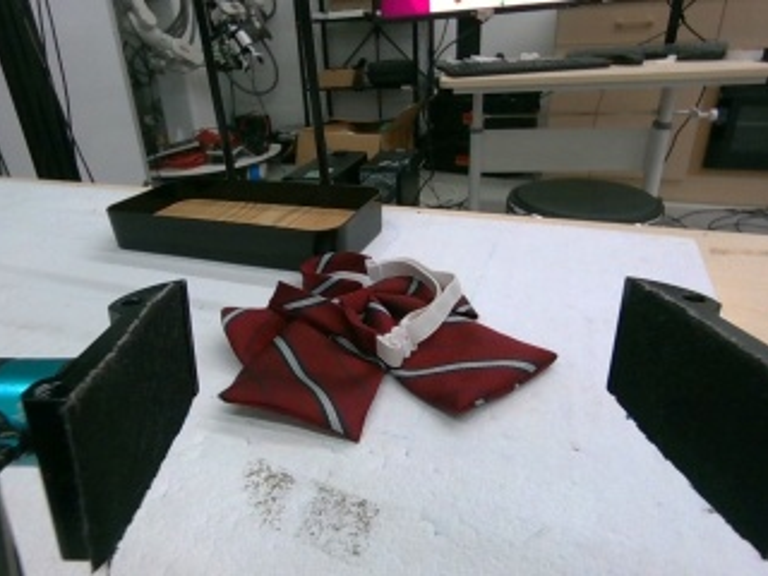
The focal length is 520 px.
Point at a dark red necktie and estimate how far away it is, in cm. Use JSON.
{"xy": [308, 342], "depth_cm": 24.5}
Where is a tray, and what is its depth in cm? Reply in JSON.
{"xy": [250, 234], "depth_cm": 34.3}
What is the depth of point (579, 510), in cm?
16.7
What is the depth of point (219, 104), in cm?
42.5
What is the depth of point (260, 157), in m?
2.931
